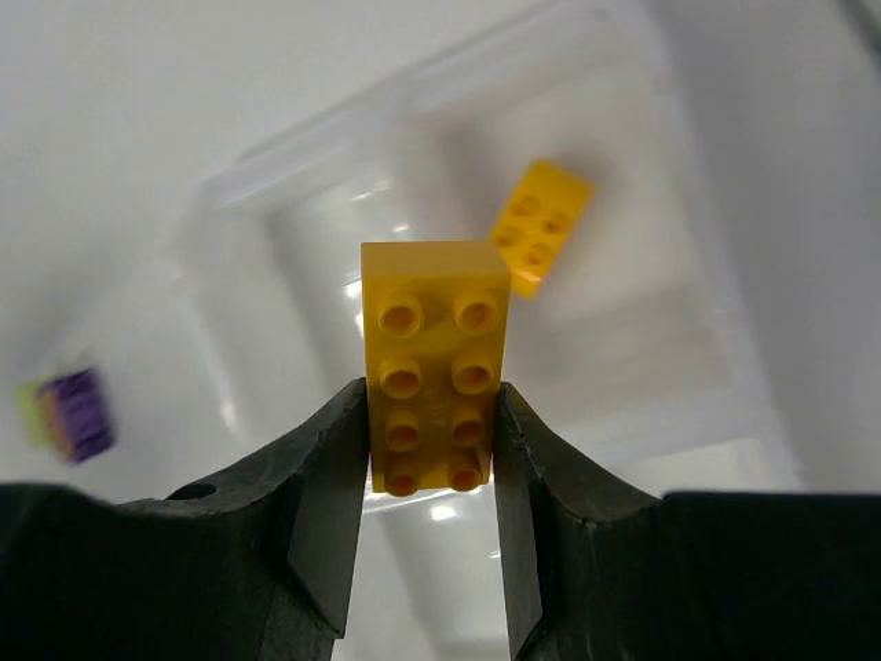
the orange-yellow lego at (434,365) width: 0.030 m
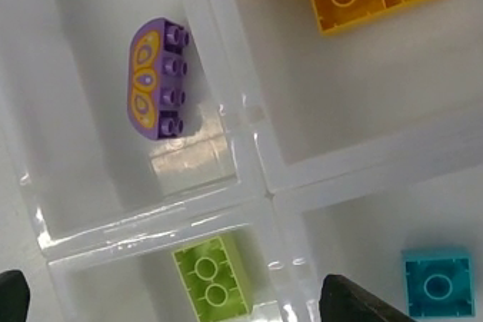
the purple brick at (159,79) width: 0.031 m
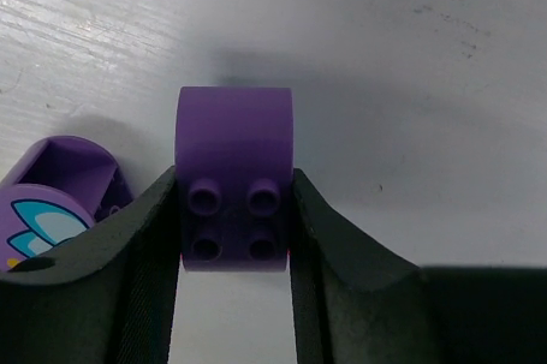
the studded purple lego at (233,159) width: 0.030 m
